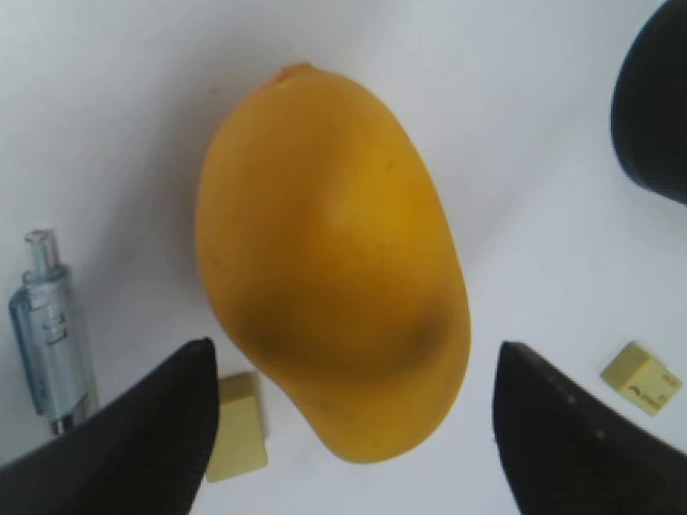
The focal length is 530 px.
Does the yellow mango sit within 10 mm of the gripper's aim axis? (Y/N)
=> N
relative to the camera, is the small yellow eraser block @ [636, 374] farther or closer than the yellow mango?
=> farther
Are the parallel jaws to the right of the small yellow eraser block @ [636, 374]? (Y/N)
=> N
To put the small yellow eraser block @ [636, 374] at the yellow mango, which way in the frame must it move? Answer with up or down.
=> up
